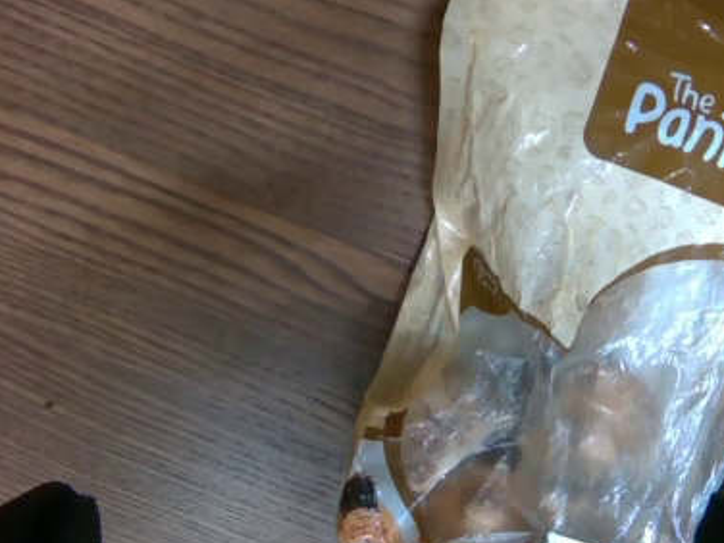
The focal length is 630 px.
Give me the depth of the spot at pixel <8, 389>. In camera coordinates, the spot at pixel <8, 389> has a depth of 232 millimeters.
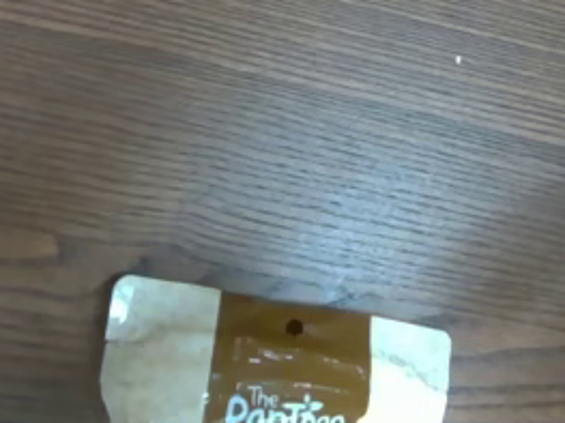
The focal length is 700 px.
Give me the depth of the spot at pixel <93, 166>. In camera coordinates, the spot at pixel <93, 166> has a depth of 310 millimeters.
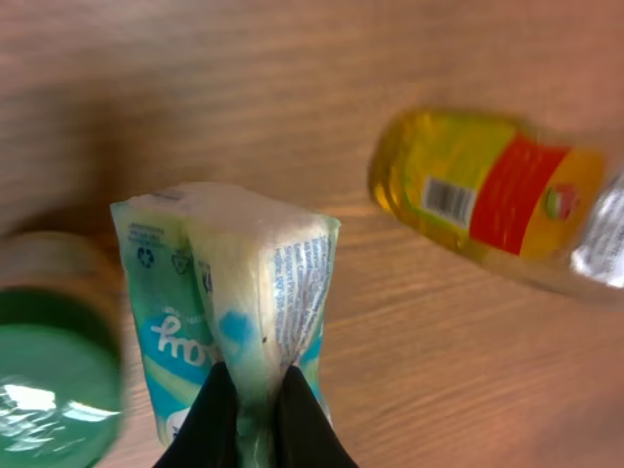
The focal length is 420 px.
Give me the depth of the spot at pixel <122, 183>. In camera coordinates, the spot at pixel <122, 183> has a depth of 186 millimeters.
